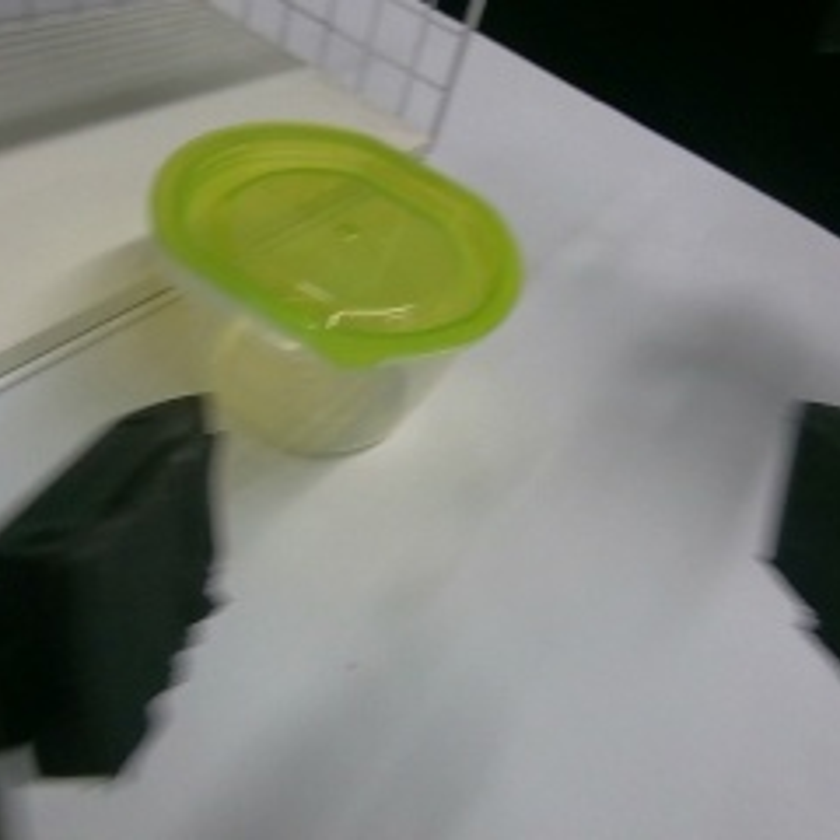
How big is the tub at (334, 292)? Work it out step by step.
Physical size ≈ 10.2 cm
Opposite edges: (297, 122), (394, 422)
Size in the image = √((394 − 297)² + (422 − 122)²) = 315 px
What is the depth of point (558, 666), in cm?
21.3
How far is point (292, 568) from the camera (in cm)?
20.9
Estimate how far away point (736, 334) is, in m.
0.367
